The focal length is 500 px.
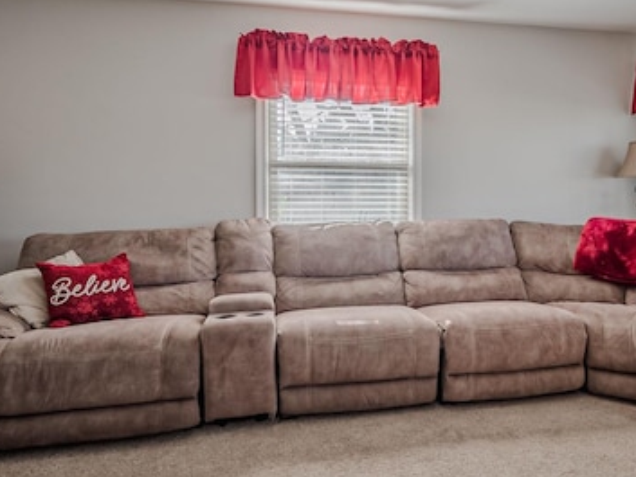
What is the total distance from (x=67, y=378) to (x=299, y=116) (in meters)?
2.16

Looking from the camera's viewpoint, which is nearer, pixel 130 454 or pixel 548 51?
pixel 130 454

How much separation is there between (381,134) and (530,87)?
4.22 ft

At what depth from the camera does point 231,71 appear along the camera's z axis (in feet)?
11.3

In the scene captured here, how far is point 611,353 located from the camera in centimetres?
266

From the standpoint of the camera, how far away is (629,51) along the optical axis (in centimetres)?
386

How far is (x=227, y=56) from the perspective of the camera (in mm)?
3424

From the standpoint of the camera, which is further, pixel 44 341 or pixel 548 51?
pixel 548 51

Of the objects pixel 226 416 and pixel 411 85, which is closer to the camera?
pixel 226 416

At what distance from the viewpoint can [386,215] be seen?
3.69m

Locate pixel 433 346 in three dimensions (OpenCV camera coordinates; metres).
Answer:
(0.61, 0.56, 2.62)

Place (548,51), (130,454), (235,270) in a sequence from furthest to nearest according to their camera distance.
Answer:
(548,51) > (235,270) > (130,454)

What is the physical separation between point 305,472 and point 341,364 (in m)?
0.58

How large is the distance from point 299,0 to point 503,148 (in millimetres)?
1880

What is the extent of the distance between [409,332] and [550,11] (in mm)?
2587

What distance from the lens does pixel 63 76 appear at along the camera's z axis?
329 cm

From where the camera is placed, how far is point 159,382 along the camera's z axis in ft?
7.80

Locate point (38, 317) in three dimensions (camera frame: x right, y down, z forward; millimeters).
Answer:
(-1391, 387, 2644)

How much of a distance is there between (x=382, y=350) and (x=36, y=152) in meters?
2.52

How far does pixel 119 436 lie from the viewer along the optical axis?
2.39 metres

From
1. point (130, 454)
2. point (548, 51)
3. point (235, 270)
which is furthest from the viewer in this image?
point (548, 51)

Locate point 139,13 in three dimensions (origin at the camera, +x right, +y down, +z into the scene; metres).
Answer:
(-1.18, -1.51, 3.32)

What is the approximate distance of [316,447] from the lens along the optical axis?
230 cm
